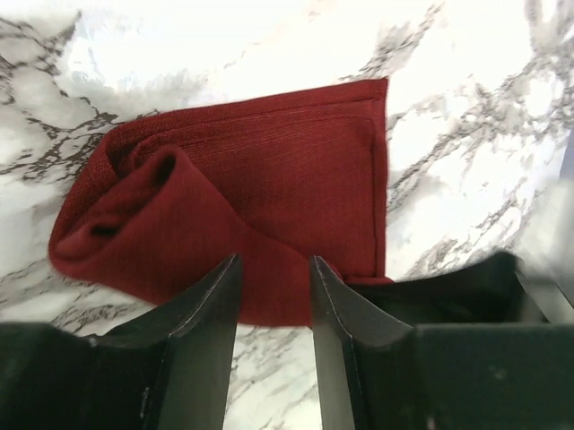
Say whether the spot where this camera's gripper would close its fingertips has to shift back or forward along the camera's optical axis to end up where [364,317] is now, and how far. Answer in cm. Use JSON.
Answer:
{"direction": "back", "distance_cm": 6.7}

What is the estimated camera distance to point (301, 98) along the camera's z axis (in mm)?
190

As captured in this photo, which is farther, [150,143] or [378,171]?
[378,171]

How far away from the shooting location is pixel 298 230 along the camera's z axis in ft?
0.696

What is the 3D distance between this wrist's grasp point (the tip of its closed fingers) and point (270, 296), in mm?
58

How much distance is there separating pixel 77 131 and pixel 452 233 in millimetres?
335

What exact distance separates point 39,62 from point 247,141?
87mm

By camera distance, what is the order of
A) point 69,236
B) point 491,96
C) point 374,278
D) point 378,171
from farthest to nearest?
point 491,96 → point 374,278 → point 378,171 → point 69,236

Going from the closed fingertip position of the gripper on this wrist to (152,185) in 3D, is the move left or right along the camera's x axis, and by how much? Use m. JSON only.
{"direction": "left", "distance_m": 0.051}

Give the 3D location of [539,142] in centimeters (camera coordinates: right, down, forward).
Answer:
(31.3, -9.6, 43.5)

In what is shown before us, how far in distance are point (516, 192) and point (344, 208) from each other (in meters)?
0.320

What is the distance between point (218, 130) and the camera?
164 mm

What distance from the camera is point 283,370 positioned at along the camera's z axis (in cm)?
25.1

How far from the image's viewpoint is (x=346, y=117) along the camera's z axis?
0.693 ft

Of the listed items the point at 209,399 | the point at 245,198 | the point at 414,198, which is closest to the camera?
the point at 209,399

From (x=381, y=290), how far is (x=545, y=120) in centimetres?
38.2

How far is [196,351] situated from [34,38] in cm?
11.7

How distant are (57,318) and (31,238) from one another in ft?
0.122

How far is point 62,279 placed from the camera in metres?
0.143

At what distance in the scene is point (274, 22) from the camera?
0.167 m

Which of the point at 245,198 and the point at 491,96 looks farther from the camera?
the point at 491,96

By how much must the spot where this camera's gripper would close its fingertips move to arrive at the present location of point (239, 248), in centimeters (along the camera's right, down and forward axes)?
(-2.0, -0.4, 3.3)

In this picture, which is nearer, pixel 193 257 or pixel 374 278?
pixel 193 257

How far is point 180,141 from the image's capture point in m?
0.154

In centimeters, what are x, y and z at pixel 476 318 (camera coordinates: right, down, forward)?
(8.4, 4.5, 15.6)

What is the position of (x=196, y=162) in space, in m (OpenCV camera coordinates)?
(-0.042, -0.026, 0.161)

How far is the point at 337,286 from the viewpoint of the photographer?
106 millimetres
